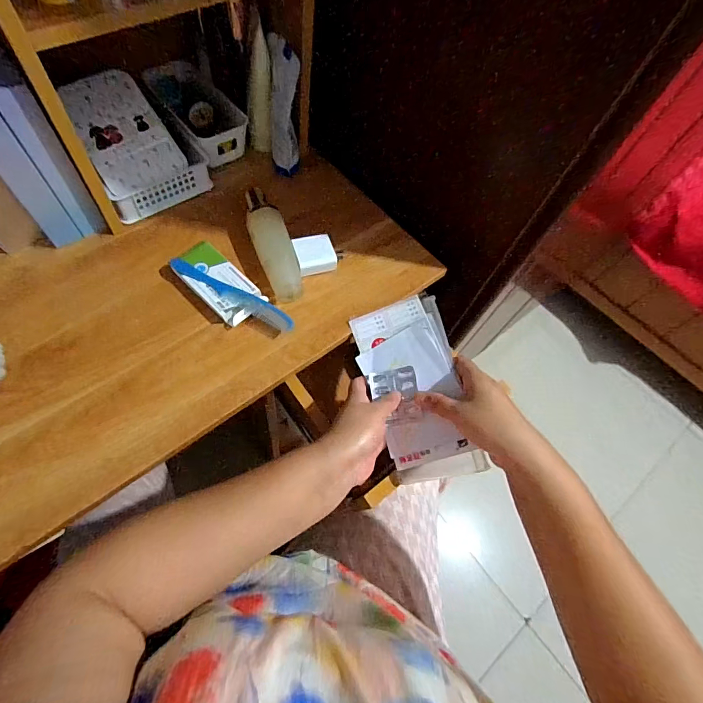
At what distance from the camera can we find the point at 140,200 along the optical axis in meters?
0.51

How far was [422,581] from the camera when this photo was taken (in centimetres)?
55.7

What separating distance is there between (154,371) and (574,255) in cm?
126.2

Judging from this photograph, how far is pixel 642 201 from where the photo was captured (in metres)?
1.08

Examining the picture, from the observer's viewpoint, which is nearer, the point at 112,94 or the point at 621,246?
the point at 112,94

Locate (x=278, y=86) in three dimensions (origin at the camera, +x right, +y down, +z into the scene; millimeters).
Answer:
(-99, -355, 499)

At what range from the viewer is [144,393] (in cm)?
43.3

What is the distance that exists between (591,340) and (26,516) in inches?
58.15

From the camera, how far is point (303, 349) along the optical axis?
47.9 centimetres

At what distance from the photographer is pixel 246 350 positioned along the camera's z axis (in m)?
0.47

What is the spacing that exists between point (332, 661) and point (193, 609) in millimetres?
125

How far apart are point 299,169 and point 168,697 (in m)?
0.60

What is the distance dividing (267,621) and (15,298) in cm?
47.5

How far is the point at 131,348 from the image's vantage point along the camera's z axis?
45.5 cm

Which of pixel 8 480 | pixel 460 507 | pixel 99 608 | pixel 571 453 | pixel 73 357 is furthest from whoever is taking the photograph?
pixel 571 453

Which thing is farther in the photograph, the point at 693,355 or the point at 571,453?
the point at 571,453

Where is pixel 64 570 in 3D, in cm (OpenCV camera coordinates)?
(-22.2, 16.8, 29.9)

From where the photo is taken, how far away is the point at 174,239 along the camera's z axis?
521 mm

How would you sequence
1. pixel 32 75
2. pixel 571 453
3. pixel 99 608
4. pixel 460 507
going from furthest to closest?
pixel 571 453, pixel 460 507, pixel 32 75, pixel 99 608

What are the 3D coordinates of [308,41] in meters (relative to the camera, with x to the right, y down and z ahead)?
(-0.056, -0.399, 0.478)

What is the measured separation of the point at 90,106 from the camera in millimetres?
468

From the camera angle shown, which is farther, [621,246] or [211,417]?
[621,246]

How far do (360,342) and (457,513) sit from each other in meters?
0.83
